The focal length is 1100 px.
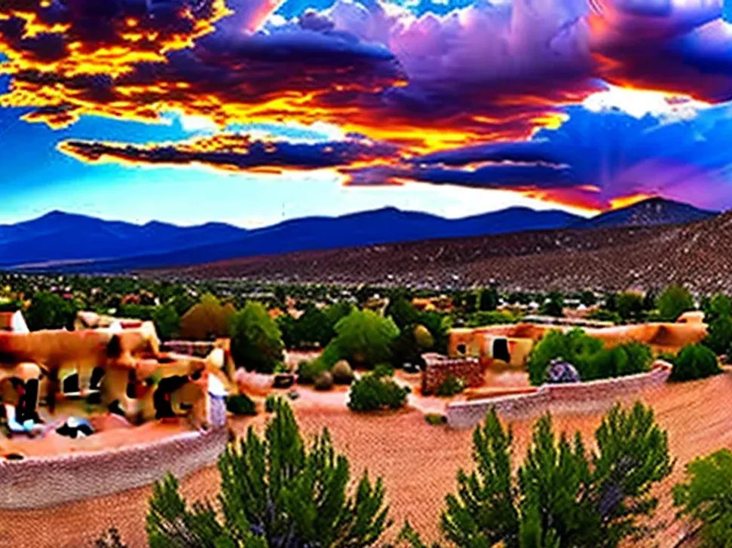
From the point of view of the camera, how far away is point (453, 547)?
46.5ft

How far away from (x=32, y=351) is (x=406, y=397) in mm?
8672

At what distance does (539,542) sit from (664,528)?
17.0 feet

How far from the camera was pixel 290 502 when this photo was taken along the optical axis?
11.7 metres

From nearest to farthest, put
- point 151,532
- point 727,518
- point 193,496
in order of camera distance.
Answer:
point 151,532
point 727,518
point 193,496

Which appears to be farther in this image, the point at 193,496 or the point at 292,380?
the point at 292,380

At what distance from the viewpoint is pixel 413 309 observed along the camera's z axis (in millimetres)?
39466

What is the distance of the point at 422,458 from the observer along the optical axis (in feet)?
68.6

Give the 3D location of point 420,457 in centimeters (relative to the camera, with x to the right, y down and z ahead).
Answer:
(104, 351, 2101)

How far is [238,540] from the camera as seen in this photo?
11901 mm

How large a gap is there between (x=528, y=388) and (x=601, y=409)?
2569mm

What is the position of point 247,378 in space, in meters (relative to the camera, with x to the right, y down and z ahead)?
(-3.06, 2.70, 28.46)

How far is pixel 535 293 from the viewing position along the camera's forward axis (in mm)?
79729

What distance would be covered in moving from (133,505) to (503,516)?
24.8 feet

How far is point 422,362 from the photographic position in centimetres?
3243

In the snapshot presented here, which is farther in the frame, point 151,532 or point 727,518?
point 727,518

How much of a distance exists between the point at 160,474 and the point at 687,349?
13.8 metres

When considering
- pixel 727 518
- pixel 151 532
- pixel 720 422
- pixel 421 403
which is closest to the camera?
pixel 151 532

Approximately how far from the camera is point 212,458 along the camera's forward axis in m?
20.2

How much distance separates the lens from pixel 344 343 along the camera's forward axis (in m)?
32.3

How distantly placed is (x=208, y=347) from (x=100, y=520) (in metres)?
11.3

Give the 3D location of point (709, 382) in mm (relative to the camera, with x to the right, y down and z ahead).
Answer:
(7928, 2495, 25346)

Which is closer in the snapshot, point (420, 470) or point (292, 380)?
point (420, 470)
